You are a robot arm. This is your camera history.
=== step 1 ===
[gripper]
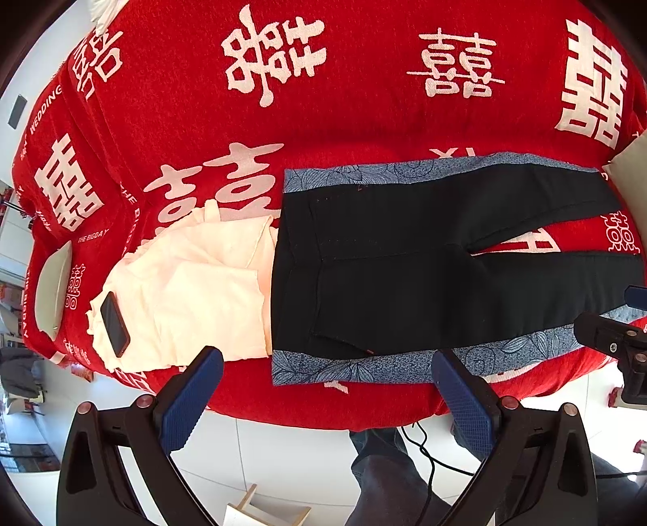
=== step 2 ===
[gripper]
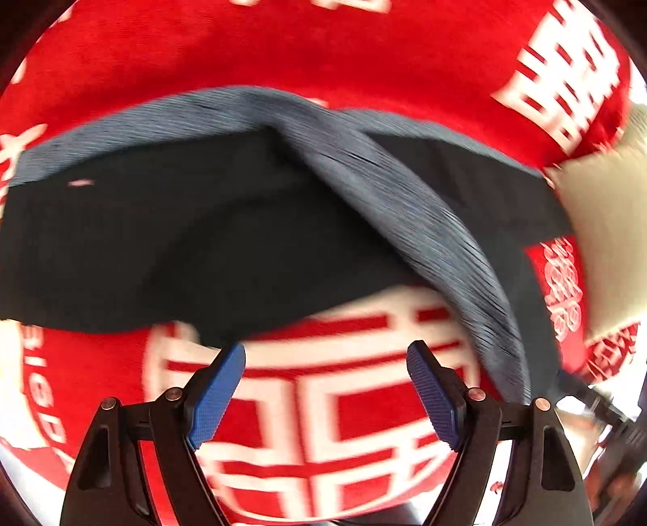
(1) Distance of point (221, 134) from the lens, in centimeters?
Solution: Roughly 17.8 centimetres.
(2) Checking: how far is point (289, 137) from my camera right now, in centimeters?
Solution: Roughly 17.7 centimetres.
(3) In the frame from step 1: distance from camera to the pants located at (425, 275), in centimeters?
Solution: Roughly 32.4 centimetres.
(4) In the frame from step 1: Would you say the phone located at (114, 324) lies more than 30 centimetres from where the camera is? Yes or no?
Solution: Yes.
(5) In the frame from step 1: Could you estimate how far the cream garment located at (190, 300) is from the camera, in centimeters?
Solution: Roughly 36.8 centimetres.
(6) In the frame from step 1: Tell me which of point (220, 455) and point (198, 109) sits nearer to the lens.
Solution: Point (198, 109).
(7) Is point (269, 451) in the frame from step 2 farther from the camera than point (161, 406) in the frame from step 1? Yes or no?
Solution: Yes.
